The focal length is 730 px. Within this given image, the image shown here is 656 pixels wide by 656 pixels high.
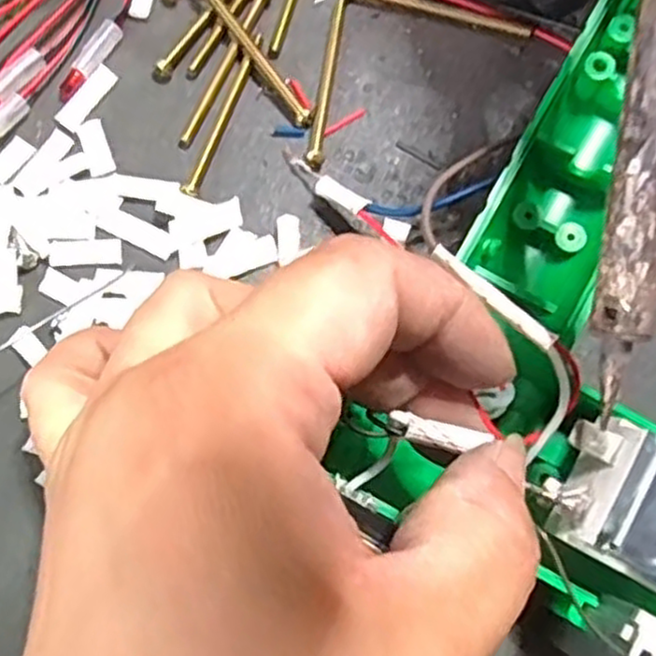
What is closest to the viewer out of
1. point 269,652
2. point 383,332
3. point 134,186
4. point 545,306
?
point 269,652

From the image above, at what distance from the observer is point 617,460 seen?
16.6cm

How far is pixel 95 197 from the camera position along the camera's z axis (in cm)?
20.6

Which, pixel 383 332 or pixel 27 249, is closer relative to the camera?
pixel 383 332

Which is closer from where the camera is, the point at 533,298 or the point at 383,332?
the point at 383,332

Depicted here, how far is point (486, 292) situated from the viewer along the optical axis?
17.3 centimetres

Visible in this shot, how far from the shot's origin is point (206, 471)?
0.101 m

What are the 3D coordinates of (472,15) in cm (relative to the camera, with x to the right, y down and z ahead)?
(4.2, -9.3, 22.6)

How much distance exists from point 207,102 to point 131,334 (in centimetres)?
9.5

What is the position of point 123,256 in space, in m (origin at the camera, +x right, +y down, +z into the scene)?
(-0.058, -0.020, 0.203)

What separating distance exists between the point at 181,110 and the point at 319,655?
0.548 ft

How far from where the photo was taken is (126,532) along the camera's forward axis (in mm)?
102

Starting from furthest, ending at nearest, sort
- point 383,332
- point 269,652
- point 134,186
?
point 134,186, point 383,332, point 269,652

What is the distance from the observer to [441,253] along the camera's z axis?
17.7cm

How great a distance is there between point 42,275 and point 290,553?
0.132 metres

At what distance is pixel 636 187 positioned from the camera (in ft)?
0.480

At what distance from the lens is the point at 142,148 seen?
0.214 meters

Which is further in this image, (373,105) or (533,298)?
(373,105)

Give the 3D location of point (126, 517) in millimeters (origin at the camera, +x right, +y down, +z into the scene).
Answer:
(-29, 27, 103)

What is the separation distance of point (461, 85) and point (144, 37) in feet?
0.321

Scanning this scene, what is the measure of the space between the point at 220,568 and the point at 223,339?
3.4 centimetres

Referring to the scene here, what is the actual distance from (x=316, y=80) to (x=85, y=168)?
7.5 centimetres

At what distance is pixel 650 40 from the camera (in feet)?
0.469
